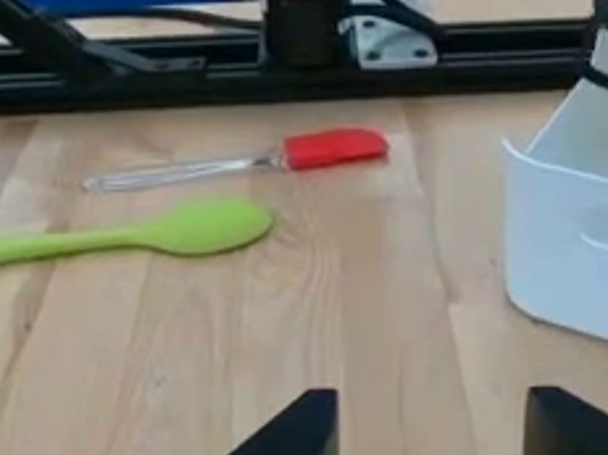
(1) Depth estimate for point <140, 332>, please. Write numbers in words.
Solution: Fifteen inches
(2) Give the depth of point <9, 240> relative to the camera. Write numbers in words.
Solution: Seventeen inches
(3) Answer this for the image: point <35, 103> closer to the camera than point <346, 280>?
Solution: No
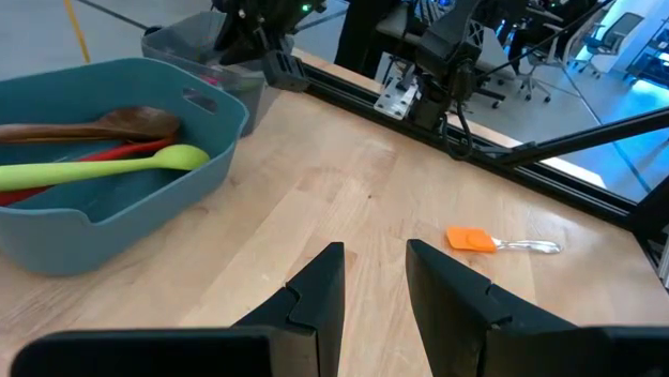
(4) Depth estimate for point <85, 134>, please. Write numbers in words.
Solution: Eleven inches
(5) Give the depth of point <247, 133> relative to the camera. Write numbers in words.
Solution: Seventeen inches
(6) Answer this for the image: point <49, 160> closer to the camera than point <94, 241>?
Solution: No
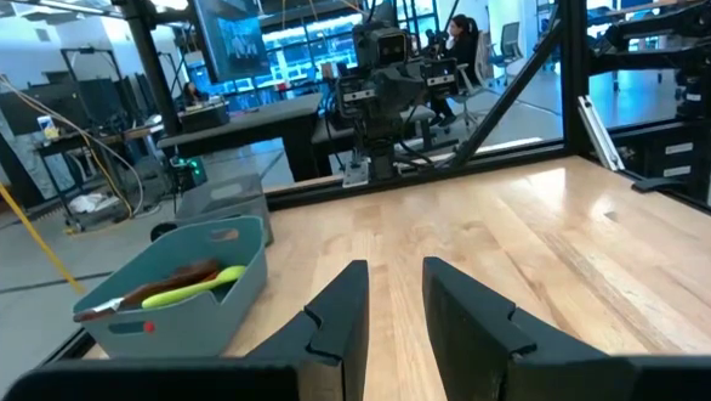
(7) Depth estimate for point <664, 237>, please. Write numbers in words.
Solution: Sixteen inches
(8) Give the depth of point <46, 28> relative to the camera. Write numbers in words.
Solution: One hundred eighty-three inches
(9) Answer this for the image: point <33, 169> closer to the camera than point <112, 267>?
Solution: No
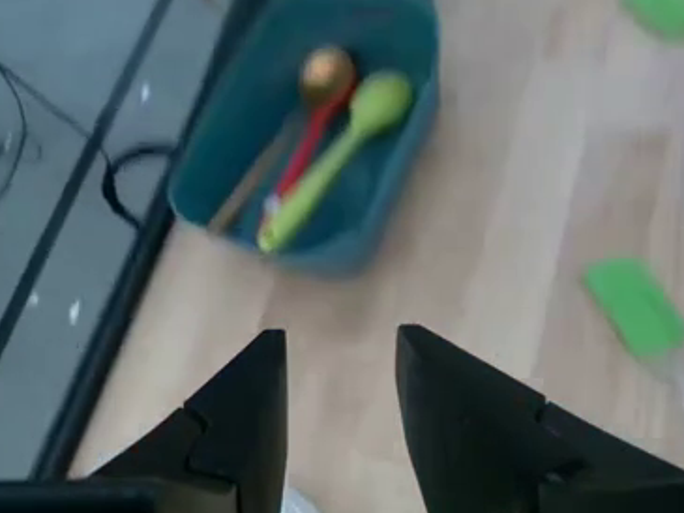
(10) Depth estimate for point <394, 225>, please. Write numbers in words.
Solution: Seventeen inches
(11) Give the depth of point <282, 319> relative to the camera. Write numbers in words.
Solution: Seventeen inches
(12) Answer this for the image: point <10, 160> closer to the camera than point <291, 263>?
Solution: No
